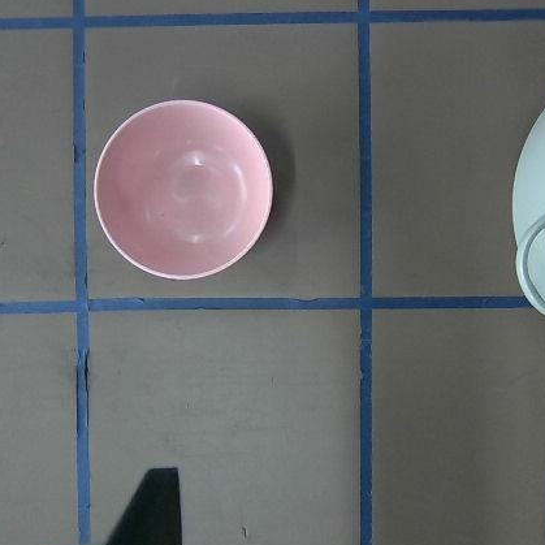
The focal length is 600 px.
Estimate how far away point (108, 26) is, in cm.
50.9
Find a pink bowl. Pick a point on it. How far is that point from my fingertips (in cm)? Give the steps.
Where the fingertips would meet: at (359, 480), depth ≈ 16.0 cm
Pink bowl: at (184, 177), depth ≈ 50.1 cm
Ahead = object depth - fingertip depth = 50.1 - 16.0 = 34.1 cm
Right of the fingertips ≈ -12.1 cm
Down from the fingertips ≈ -12.9 cm
Total distance = sqrt(ahead^2 + right^2 + down^2) = sqrt(34.1^2 + (-12.1)^2 + (-12.9)^2) = 38.4 cm
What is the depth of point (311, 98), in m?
0.504
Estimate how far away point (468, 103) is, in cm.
50.0
